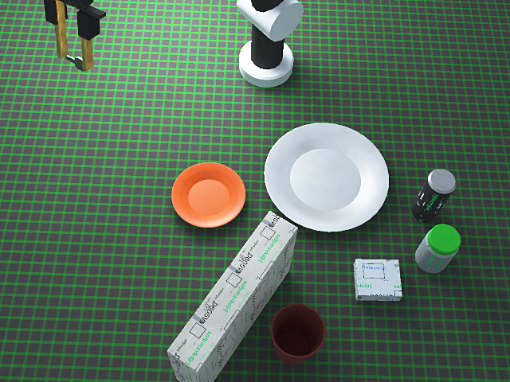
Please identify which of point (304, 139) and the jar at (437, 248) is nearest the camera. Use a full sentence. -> The nearer to the camera, of point (304, 139) and the jar at (437, 248), is the jar at (437, 248).
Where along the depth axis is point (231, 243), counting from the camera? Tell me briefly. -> Point (231, 243) is at a depth of 1.28 m.
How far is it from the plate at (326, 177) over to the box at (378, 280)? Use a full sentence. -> The real-world distance between the plate at (326, 177) and the box at (378, 280) is approximately 0.25 m.
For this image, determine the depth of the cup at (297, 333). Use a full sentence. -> Measured from the camera, the cup at (297, 333) is 1.19 m away.
